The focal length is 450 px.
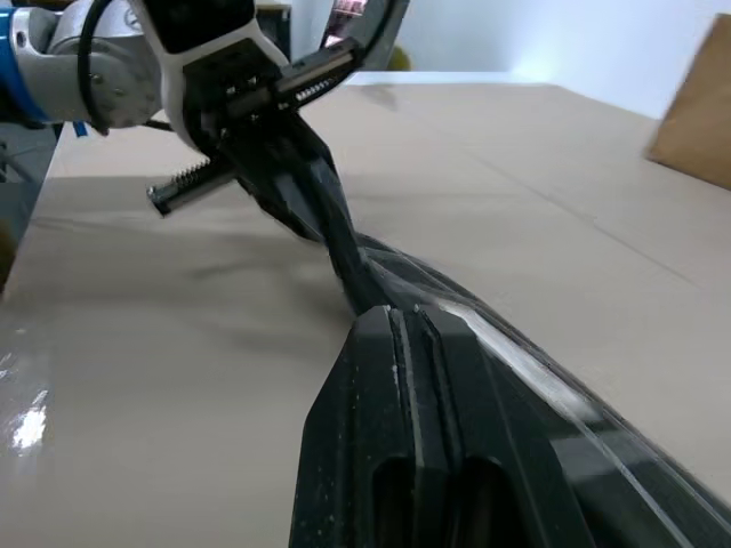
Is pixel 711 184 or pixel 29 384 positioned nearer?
pixel 29 384

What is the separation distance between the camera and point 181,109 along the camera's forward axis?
19.9cm

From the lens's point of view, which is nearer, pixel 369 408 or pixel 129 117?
pixel 369 408

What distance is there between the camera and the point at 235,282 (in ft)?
0.839

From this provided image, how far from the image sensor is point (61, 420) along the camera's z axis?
0.182 m

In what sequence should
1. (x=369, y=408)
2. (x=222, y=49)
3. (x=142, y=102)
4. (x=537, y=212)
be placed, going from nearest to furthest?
(x=369, y=408), (x=222, y=49), (x=142, y=102), (x=537, y=212)

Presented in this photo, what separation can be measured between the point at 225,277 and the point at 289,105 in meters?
0.104

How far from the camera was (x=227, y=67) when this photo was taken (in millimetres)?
191

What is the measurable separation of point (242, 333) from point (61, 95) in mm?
172

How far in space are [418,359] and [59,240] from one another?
0.994ft

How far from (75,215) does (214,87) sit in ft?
0.620

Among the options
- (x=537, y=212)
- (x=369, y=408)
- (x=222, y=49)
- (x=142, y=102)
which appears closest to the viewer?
(x=369, y=408)

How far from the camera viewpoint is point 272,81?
202 millimetres

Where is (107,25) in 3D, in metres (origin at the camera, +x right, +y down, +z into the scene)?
(-0.133, -0.132, 0.238)

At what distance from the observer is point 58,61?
0.797 ft

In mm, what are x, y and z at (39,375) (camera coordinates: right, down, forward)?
(-142, 45, 201)

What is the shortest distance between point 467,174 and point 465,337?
15.22 inches

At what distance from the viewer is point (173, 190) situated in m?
0.213

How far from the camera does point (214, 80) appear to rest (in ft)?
0.629

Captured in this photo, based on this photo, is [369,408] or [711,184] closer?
[369,408]

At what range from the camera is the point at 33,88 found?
0.817 ft

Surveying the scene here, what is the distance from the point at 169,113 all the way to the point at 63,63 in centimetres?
9.2

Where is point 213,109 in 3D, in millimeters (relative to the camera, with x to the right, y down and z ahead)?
(-64, -72, 198)
